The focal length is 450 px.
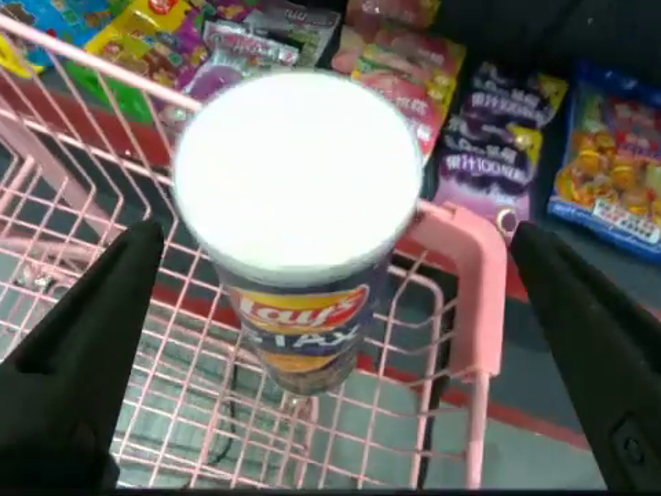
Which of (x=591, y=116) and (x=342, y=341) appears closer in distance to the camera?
(x=342, y=341)

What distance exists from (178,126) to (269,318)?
375mm

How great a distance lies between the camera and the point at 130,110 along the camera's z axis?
1.496 ft

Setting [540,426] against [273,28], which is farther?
[540,426]

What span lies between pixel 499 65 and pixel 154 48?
426 mm

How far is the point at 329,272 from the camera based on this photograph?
0.114 metres

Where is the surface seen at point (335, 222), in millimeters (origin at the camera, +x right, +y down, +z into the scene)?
(1, -6, 116)

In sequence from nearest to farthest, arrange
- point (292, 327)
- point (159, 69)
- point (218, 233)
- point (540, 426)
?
1. point (218, 233)
2. point (292, 327)
3. point (159, 69)
4. point (540, 426)

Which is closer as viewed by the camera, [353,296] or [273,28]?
[353,296]

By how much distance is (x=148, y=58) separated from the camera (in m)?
0.478

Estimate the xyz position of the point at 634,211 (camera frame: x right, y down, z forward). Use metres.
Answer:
(0.327, -0.039, 0.495)

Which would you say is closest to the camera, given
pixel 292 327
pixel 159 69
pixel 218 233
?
pixel 218 233

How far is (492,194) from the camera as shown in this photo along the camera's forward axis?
488 millimetres

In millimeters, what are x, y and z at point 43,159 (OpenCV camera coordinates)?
(-258, -80, 386)

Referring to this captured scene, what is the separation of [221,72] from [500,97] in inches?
13.23

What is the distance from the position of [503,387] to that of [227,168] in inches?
34.06

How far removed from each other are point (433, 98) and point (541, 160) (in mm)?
150

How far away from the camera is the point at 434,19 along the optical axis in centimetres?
58.3

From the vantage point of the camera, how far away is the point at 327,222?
11.6cm

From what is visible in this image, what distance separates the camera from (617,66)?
1.883 ft

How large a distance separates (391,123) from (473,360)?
0.124 meters

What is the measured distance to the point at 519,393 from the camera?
85.5cm

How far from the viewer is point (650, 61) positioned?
564mm
